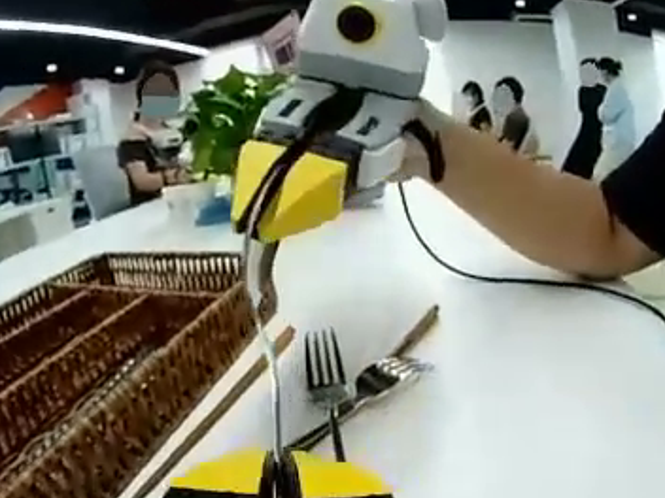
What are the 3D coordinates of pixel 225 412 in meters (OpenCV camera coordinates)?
(-0.067, 0.105, 0.234)

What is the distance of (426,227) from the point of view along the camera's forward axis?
63.0 cm

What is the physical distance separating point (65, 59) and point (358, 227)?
17.690 ft

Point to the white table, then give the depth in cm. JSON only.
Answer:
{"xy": [563, 427], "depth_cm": 18.8}

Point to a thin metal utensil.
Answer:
[278, 410]

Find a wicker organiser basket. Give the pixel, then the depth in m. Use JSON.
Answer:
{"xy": [34, 393], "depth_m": 0.195}

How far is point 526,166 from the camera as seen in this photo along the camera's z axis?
0.333 m

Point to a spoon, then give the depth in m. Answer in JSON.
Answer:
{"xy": [388, 374], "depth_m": 0.243}

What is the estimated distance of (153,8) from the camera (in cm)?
342.7

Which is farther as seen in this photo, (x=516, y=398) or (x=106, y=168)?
(x=106, y=168)

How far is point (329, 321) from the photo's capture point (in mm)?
351

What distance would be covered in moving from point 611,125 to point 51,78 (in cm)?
619.5

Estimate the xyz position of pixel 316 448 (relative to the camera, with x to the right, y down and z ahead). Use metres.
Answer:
(-0.006, 0.109, 0.200)

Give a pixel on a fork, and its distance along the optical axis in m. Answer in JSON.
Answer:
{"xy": [323, 368], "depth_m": 0.265}

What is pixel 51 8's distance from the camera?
2.551 m

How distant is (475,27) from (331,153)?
5.143m

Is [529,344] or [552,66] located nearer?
[529,344]

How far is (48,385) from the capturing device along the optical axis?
8.13 inches

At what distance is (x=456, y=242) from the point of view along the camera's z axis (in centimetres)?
54.2

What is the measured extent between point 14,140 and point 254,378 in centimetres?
407.1

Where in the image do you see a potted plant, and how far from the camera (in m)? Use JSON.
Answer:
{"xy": [225, 117], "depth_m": 0.694}

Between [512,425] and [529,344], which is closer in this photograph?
[512,425]

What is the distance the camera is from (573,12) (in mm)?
3211
